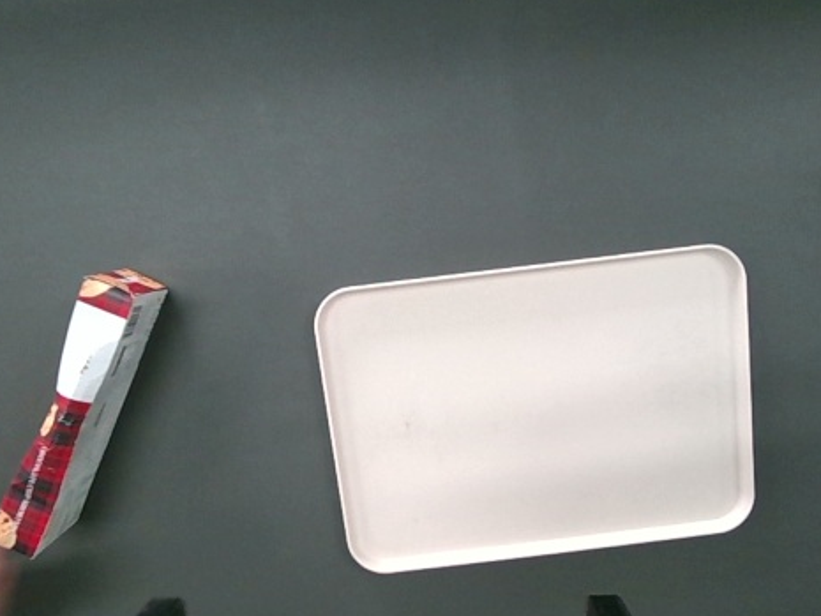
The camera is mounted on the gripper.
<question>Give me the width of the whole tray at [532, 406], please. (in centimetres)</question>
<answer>About 24.0cm.</answer>
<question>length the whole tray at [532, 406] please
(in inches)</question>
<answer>About 13.7in.</answer>
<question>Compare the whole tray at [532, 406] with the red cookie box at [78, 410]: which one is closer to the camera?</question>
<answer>The red cookie box.</answer>
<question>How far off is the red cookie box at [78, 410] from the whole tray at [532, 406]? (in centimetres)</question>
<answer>About 33.8cm.</answer>
